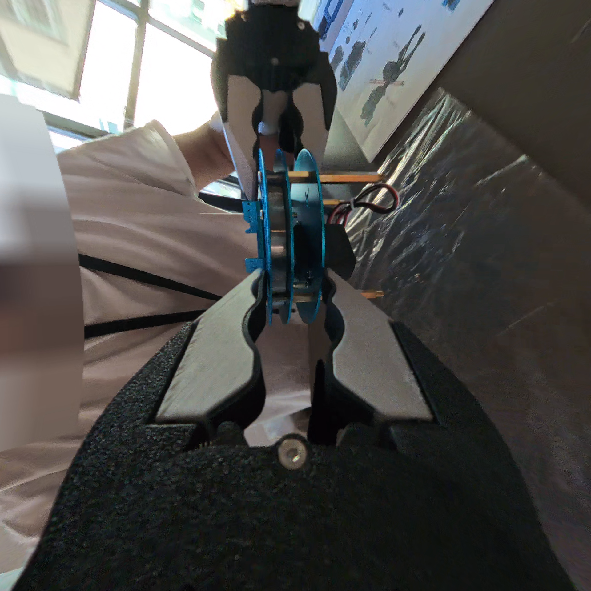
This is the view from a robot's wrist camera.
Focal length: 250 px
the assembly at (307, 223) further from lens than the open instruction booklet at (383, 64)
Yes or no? no
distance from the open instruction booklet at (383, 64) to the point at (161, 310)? 36.1 cm
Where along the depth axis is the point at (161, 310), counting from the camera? 30.1 cm
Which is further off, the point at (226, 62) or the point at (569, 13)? the point at (226, 62)
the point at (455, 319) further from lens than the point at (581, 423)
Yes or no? yes
